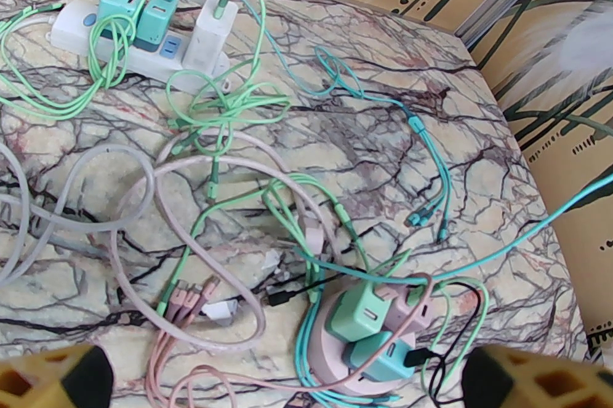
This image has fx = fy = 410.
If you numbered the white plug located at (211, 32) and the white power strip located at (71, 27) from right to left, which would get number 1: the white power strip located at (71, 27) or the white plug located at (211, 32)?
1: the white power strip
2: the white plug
2
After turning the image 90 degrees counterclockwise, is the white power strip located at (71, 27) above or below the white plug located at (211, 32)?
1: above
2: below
2
